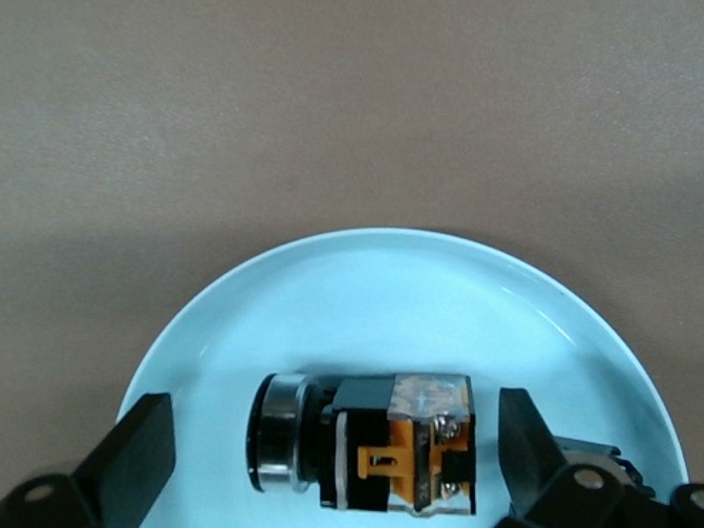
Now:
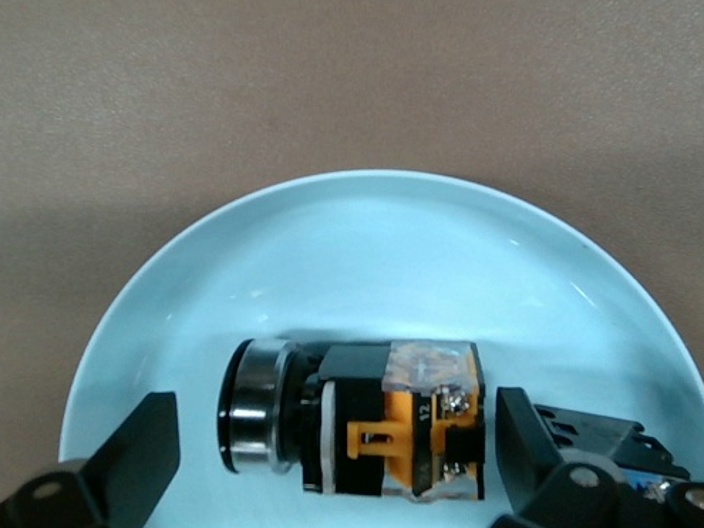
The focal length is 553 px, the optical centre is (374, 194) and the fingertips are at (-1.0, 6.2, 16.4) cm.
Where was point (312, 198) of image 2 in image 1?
[325, 250]
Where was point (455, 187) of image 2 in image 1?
[452, 242]
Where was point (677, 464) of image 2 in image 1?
[649, 484]
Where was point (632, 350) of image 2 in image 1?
[607, 383]
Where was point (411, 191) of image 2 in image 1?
[413, 245]
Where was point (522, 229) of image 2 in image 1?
[510, 278]
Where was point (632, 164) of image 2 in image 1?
[605, 217]
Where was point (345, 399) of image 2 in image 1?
[355, 427]
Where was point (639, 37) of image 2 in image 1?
[608, 108]
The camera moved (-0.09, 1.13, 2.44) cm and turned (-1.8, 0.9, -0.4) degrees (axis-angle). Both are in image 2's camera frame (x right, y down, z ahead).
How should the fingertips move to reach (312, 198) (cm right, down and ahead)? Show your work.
Match in image 1: (325, 250)
Lens distortion: small
Without the rotation = (325, 250) rotated by (1.8, -0.9, 0.4) degrees = (316, 232)
Parallax in y = 232 - 198 = 34 px
Pixels from centre = 232 - 194 = 38 px
Depth = (focal length * move down - pixels from centre * move ahead) / parallax = (553 * 1.13 - 38 * 2.44) / 34 = (624.89 - 92.72) / 34 = 532.17 / 34 = 15.7 cm
Right of the camera = (x - centre x) * depth / focal length = (312 - 374) * 15.7 / 553 = -1.8 cm
Down from the camera = (y - centre y) * depth / focal length = (198 - 194) * 15.7 / 553 = 0.1 cm
From the fingertips = (right, down, depth) - fingertips = (-1.8, 0.1, 15.7) - (-1.0, 6.2, 16.4) = (-0.8, -6.1, -0.7) cm
Would closing now pinch that exact spot? no
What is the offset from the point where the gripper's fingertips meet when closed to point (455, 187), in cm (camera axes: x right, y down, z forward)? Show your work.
Match in image 1: (452, 242)
Lens distortion: small
Without the rotation = (452, 242) rotated by (1.8, -0.9, 0.4) degrees = (443, 225)
Parallax in y = 225 - 187 = 38 px
Pixels from centre = 225 - 194 = 31 px
Depth = (focal length * move down - pixels from centre * move ahead) / parallax = (553 * 1.13 - 31 * 2.44) / 38 = (624.89 - 75.64) / 38 = 549.25 / 38 = 14.5 cm
Right of the camera = (x - centre x) * depth / focal length = (455 - 374) * 14.5 / 553 = 2.1 cm
Down from the camera = (y - centre y) * depth / focal length = (187 - 194) * 14.5 / 553 = -0.2 cm
From the fingertips = (right, down, depth) - fingertips = (2.1, -0.2, 14.5) - (-1.0, 6.2, 16.4) = (3.1, -6.4, -1.9) cm
Would closing now pinch that exact spot? no
